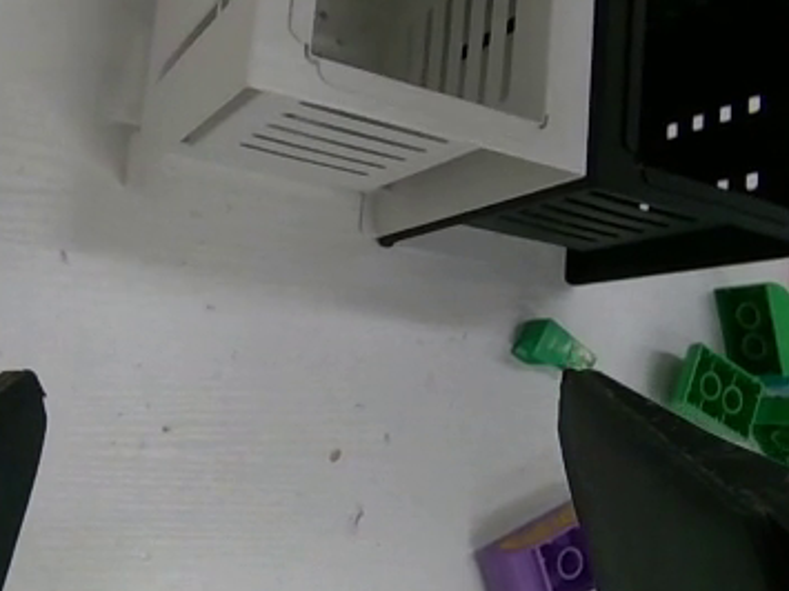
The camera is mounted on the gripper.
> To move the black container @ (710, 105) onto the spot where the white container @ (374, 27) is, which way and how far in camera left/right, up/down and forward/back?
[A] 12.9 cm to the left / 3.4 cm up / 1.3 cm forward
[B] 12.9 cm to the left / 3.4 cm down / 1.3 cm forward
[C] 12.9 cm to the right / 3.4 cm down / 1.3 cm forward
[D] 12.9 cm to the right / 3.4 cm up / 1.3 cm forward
[A] 12.9 cm to the left / 3.4 cm up / 1.3 cm forward
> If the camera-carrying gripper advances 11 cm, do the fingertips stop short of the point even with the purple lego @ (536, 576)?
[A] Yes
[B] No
[B] No
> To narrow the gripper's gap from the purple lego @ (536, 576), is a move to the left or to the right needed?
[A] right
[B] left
[A] right
